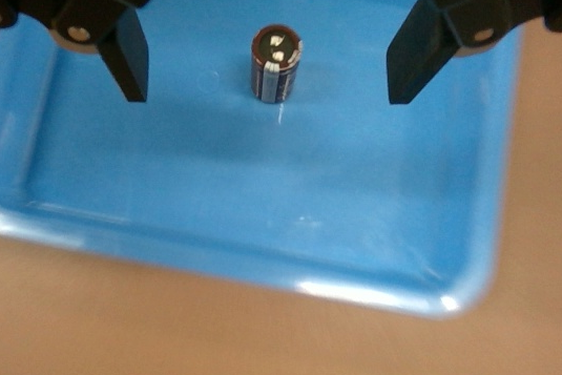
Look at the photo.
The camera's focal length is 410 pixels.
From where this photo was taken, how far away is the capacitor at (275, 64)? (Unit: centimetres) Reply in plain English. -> The capacitor at (275, 64) appears at a camera distance of 23.3 cm.
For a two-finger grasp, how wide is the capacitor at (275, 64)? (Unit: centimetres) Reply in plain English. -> The true width of the capacitor at (275, 64) is 2.8 cm.
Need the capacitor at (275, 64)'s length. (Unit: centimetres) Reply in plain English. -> The physical length of the capacitor at (275, 64) comes to roughly 5.0 cm.
